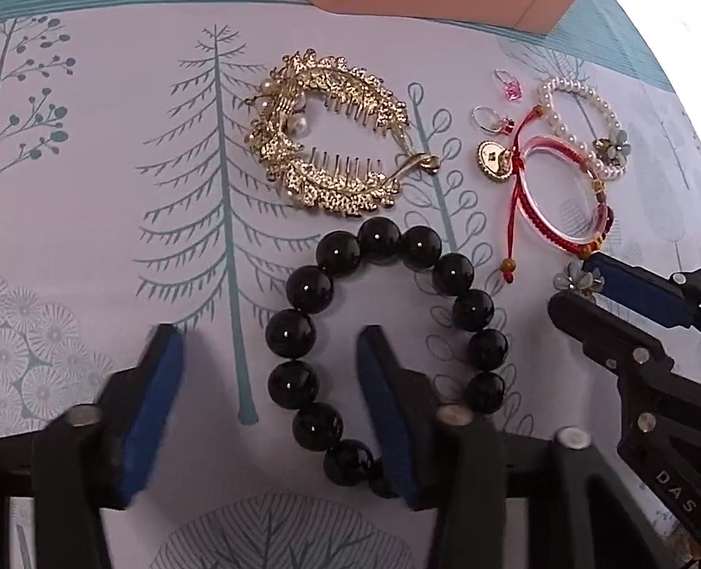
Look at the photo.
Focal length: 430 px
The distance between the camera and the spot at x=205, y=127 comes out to fourteen centimetres.
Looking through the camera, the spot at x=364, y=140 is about sixteen centimetres away.
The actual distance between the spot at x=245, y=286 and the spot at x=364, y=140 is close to eight centimetres.
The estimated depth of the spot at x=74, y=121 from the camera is thirteen centimetres.
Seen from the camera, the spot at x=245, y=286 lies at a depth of thirteen centimetres.
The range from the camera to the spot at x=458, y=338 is fifteen centimetres.
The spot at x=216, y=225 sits fourteen centimetres from the camera.
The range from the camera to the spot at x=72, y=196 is twelve centimetres.
